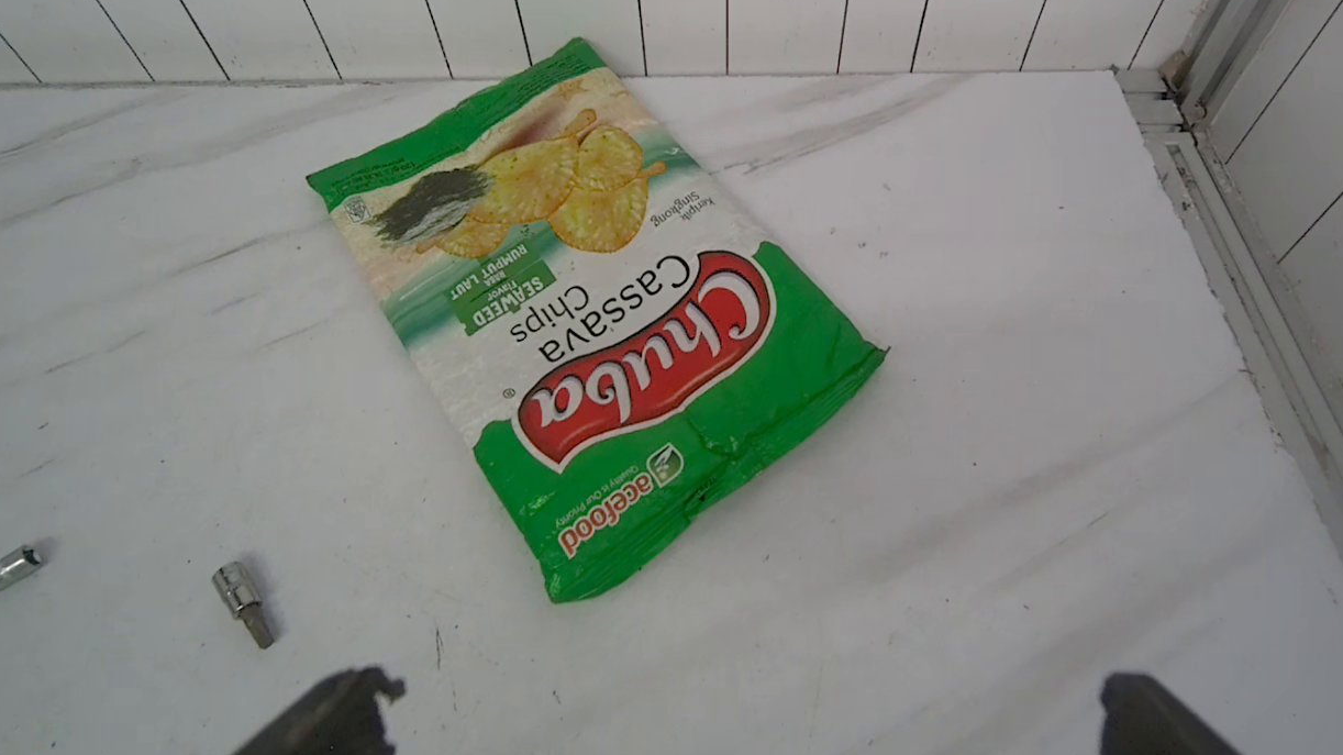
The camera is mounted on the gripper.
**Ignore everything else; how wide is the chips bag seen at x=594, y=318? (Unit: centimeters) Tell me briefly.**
The true width of the chips bag seen at x=594, y=318 is 17.6 cm.

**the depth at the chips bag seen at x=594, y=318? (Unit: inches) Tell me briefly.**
Along the camera's viewing axis, the chips bag seen at x=594, y=318 is 14.5 in out.

